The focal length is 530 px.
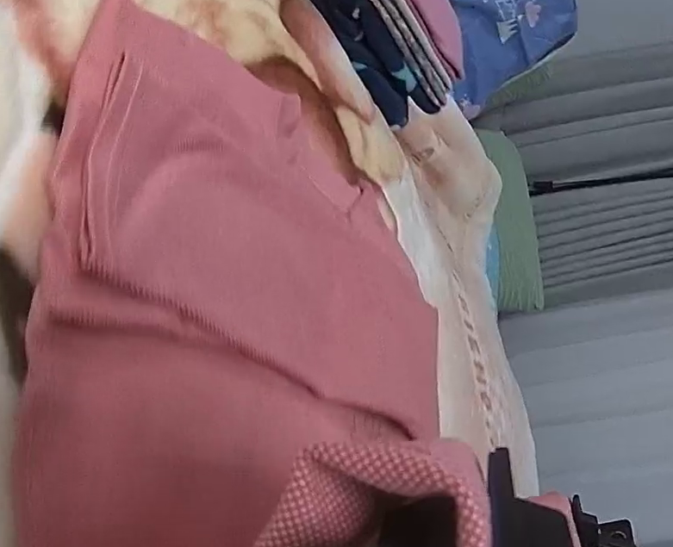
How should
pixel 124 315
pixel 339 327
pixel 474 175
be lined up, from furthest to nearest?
1. pixel 474 175
2. pixel 339 327
3. pixel 124 315

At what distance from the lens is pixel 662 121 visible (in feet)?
4.640

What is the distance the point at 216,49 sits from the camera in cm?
28.4

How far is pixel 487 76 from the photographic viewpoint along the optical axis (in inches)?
52.48

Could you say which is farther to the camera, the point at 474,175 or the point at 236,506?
the point at 474,175

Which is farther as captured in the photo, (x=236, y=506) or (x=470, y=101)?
(x=470, y=101)

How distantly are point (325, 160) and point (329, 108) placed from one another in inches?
2.18

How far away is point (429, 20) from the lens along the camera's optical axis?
559 mm

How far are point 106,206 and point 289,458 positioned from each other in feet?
0.513

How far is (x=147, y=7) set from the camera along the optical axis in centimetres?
24.0

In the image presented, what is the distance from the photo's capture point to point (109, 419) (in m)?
0.175

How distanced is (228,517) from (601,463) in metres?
1.266

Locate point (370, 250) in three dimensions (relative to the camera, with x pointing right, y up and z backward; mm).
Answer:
(28, 19, -442)

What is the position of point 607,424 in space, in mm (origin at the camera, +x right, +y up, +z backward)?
(694, -392, -1208)

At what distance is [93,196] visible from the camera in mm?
190

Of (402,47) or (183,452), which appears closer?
(183,452)

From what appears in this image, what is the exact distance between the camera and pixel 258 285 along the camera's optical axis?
0.285 metres

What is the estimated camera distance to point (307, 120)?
39.4 cm

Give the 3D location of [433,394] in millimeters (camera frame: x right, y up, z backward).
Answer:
(91, -115, -487)

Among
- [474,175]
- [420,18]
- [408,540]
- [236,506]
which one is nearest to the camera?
[408,540]

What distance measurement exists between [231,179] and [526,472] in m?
0.710

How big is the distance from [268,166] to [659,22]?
5.872 ft

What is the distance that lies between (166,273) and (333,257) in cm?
17.2
